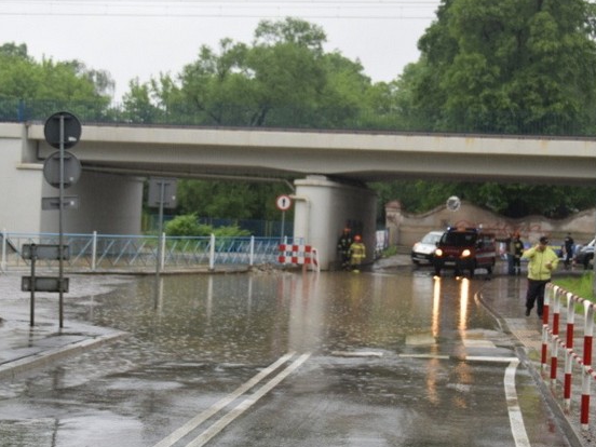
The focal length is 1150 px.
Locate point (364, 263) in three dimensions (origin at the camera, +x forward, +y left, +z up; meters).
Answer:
(54.74, -3.17, -1.93)

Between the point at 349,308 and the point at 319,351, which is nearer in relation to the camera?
the point at 319,351

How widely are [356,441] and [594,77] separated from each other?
5567cm

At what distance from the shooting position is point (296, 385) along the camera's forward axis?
12.5 m

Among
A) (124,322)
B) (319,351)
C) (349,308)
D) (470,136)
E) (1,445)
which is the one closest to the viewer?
(1,445)

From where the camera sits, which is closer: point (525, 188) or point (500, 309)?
point (500, 309)

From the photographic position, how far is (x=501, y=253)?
227ft

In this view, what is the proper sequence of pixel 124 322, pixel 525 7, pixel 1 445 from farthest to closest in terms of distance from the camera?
pixel 525 7
pixel 124 322
pixel 1 445

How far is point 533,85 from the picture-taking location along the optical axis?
59.3 meters

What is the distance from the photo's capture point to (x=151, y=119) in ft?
152

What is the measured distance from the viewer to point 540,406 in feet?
38.0

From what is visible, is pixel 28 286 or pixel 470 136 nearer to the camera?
pixel 28 286

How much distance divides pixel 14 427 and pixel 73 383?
2799 millimetres

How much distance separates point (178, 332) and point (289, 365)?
4504mm

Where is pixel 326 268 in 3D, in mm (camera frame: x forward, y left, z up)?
(47493, -1185, -1855)

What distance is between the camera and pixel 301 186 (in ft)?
152

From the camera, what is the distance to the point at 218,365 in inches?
563

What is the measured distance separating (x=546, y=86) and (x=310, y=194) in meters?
18.7

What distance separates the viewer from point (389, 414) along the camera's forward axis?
10.7 metres

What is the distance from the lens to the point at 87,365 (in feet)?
45.9

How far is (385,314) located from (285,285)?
1083 centimetres

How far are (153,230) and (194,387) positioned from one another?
61.8m

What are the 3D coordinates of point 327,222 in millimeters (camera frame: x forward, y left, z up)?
(46929, -1214, 22)
